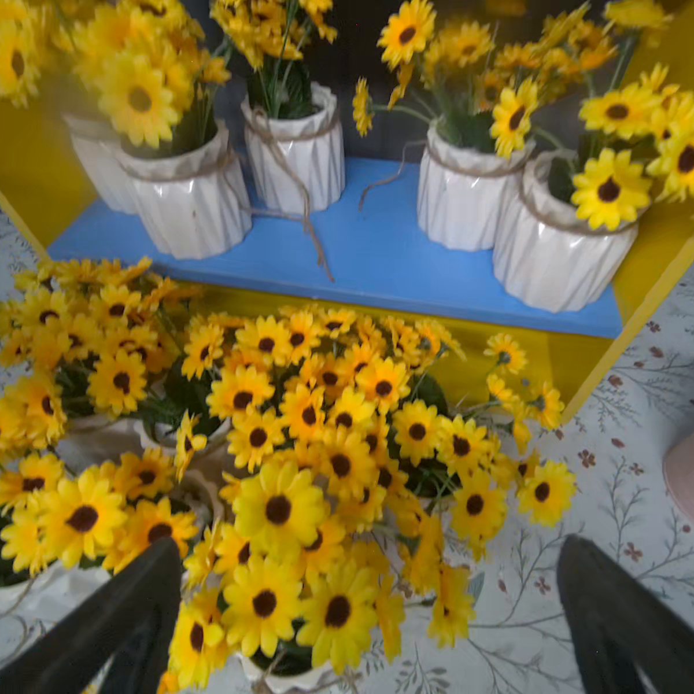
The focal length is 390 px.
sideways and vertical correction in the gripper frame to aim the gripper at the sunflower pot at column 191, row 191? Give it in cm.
14.6 cm left, then 4.9 cm up.
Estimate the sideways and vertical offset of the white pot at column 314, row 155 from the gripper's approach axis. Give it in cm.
5.8 cm left, then 7.1 cm up.
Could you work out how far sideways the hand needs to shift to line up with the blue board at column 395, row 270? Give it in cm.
1.3 cm right.
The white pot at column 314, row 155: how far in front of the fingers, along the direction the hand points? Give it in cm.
Around 31.1 cm.
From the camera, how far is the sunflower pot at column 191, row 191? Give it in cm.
Around 30.1 cm.
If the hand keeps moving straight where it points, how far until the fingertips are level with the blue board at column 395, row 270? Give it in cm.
Around 26.5 cm.
